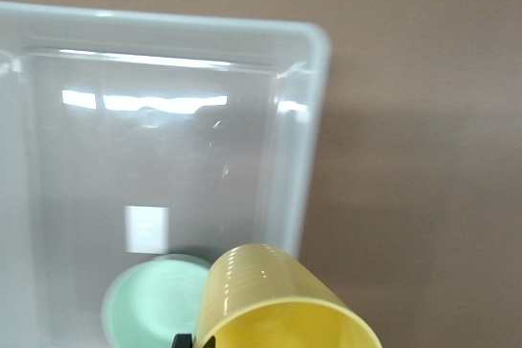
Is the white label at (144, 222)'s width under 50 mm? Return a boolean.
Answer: True
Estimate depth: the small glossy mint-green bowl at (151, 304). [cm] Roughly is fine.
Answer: Its depth is about 37 cm.
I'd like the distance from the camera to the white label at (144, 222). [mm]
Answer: The camera is 352 mm from the white label at (144, 222).
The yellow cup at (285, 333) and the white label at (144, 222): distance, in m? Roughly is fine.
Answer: Somewhere around 0.19 m.
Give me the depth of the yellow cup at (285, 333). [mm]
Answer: Its depth is about 217 mm.
